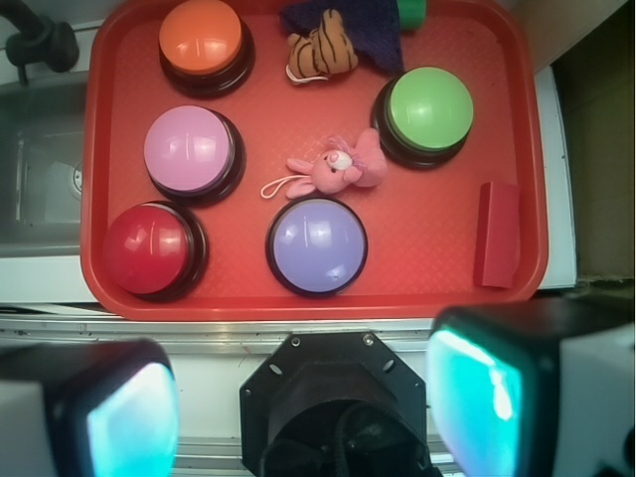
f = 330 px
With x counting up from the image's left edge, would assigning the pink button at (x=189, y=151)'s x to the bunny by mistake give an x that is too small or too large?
too small
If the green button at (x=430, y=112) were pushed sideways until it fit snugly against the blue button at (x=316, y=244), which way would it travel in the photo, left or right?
left
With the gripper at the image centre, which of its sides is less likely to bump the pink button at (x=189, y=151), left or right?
right
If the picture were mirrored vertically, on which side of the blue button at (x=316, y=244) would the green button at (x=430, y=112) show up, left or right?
right
